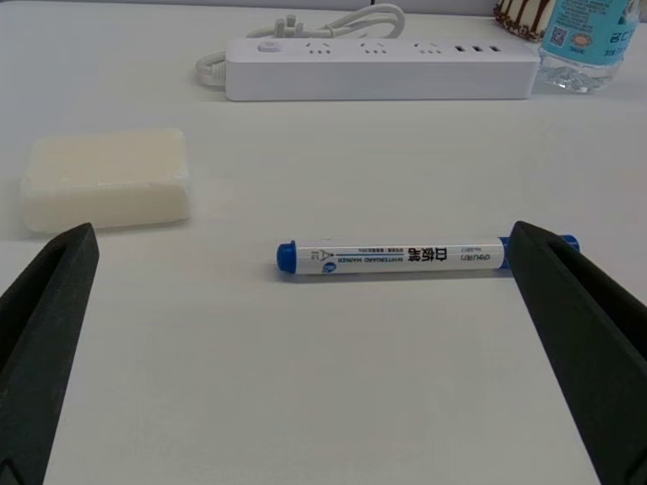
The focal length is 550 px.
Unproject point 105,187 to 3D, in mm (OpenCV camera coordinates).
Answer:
(-109, -27, 264)

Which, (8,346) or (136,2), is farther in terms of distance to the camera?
(136,2)

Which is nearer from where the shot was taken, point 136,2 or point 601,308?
point 601,308

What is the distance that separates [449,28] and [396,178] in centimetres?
31.2

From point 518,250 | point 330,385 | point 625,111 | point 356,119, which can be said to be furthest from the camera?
point 625,111

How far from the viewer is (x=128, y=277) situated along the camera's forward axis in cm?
25.2

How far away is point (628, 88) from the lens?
18.77 inches

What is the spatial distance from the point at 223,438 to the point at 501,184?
0.765 feet

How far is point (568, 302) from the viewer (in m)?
0.103

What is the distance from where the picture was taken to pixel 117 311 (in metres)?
0.235

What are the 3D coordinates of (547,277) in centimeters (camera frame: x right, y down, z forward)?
(4.4, 0.7, 11.2)

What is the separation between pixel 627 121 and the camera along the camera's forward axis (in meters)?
0.426

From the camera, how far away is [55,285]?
0.094 m

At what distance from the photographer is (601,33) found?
1.429 feet

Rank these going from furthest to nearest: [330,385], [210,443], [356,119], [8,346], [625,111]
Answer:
1. [625,111]
2. [356,119]
3. [330,385]
4. [210,443]
5. [8,346]

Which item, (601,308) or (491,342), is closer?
(601,308)

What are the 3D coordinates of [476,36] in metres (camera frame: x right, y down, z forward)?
(0.150, -0.204, 0.566)

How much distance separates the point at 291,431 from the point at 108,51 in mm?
407

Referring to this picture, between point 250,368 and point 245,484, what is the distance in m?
0.049

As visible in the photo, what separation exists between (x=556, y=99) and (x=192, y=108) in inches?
11.12

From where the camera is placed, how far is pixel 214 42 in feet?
1.664

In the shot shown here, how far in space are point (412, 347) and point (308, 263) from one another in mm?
60

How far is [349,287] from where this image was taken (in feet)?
0.853
